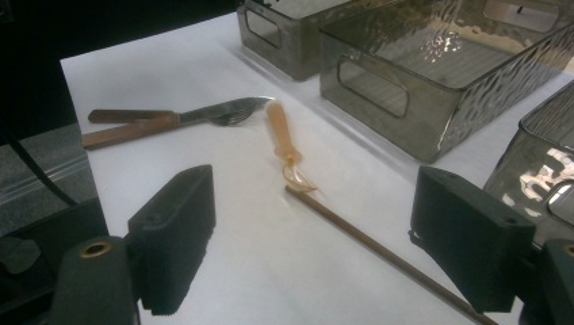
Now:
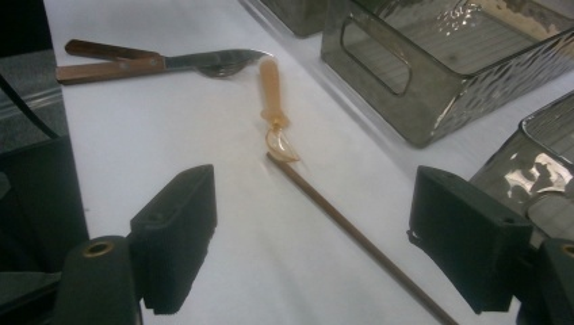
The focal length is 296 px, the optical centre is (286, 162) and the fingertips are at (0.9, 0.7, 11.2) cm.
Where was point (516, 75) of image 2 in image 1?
[505, 84]
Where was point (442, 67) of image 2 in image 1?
[436, 85]
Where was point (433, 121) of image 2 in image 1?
[437, 136]
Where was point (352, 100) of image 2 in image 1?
[357, 129]
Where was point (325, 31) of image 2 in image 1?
[322, 72]
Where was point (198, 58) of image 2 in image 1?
[209, 111]
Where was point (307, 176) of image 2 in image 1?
[327, 203]
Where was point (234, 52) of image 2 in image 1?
[241, 100]
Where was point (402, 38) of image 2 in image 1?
[396, 66]
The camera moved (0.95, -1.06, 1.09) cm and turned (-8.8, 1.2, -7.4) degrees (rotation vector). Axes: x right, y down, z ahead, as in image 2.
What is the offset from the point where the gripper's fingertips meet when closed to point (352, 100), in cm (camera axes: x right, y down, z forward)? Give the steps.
Match in image 1: (357, 129)
Lens distortion: small
Corrected for the turn = (357, 129) rotated by (8.8, -1.2, 7.4) degrees = (359, 92)
Parallax in y = 92 - 100 = -8 px, too small to triangulate
Depth by eye ≈ 27.9 cm
Right of the camera = (x - centre x) * depth / focal length = (352 - 286) * 27.9 / 296 = 6.2 cm
Down from the camera = (y - centre y) * depth / focal length = (100 - 162) * 27.9 / 296 = -5.8 cm
From the fingertips = (right, down, depth) - fingertips = (6.2, -5.8, 27.9) - (0.9, 0.7, 11.2) = (5.3, -6.5, 16.7) cm
Would the fingertips close on that exact spot? no
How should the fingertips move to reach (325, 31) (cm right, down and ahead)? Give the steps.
Match in image 1: (322, 72)
Lens distortion: small
Corrected for the turn = (322, 72) rotated by (8.8, -1.2, 7.4) degrees = (333, 25)
Parallax in x = 333 - 325 = 8 px, too small to triangulate
Depth by eye ≈ 28.8 cm
Right of the camera = (x - centre x) * depth / focal length = (325 - 286) * 28.8 / 296 = 3.8 cm
Down from the camera = (y - centre y) * depth / focal length = (31 - 162) * 28.8 / 296 = -12.7 cm
From the fingertips = (right, down, depth) - fingertips = (3.8, -12.7, 28.8) - (0.9, 0.7, 11.2) = (2.9, -13.4, 17.6) cm
Would the fingertips close on that exact spot? no
